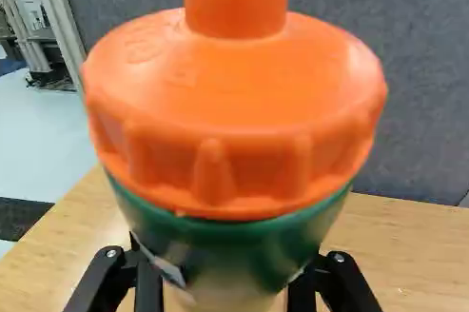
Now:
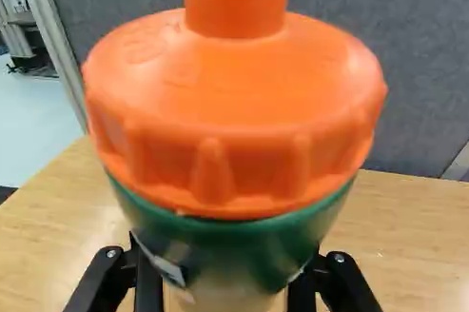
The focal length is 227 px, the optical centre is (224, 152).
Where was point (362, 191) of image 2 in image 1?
[377, 220]
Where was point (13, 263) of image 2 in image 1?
[40, 292]
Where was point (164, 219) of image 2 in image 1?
on the gripper
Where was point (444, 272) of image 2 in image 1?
[464, 308]
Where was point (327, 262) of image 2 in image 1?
on the gripper
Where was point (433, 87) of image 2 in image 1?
[450, 118]
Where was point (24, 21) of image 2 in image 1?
[42, 38]
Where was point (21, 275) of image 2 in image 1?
[48, 305]
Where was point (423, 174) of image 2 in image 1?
[441, 200]
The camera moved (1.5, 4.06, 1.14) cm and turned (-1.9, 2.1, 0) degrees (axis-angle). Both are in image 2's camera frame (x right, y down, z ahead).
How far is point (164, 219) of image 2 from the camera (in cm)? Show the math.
Same point in image 1: it moves with the camera, so can't triangulate
Estimated depth ≈ 5.5 cm
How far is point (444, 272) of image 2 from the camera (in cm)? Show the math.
Same point in image 1: (464, 308)
Lens distortion: too large to triangulate
Estimated depth ≈ 31.9 cm
